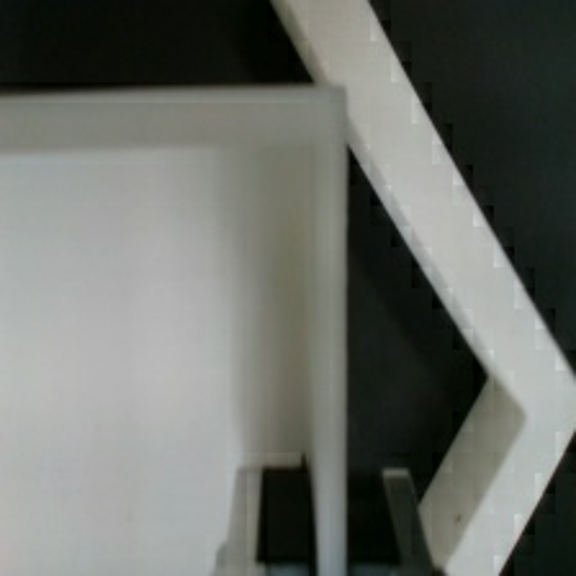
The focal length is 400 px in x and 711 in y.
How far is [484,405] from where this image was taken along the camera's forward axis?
0.632ft

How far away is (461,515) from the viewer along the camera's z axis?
0.178 m

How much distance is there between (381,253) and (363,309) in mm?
17

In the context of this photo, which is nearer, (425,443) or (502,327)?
(502,327)

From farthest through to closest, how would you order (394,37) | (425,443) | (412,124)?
(425,443) > (394,37) > (412,124)

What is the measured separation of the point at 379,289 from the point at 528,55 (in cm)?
8.7

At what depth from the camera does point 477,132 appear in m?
0.182

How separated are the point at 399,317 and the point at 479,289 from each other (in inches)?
1.52

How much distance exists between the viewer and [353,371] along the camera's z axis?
191 mm

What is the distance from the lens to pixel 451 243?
6.16 inches

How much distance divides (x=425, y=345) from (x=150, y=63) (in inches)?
5.56

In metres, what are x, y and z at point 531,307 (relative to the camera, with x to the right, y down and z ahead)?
(0.096, 0.005, 0.164)

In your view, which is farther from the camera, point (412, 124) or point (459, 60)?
point (459, 60)

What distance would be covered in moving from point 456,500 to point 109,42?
0.610 feet

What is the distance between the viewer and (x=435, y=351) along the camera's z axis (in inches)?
7.59

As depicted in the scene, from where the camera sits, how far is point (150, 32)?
0.167 metres

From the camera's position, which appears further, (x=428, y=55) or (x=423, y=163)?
(x=428, y=55)

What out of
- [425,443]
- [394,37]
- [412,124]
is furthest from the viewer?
[425,443]

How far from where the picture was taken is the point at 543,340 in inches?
6.54

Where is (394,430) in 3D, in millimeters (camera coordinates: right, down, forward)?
(50, 40, 196)

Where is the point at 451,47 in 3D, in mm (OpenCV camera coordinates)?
(69, -58, 177)

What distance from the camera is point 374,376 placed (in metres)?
0.192

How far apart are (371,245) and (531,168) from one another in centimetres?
7.5
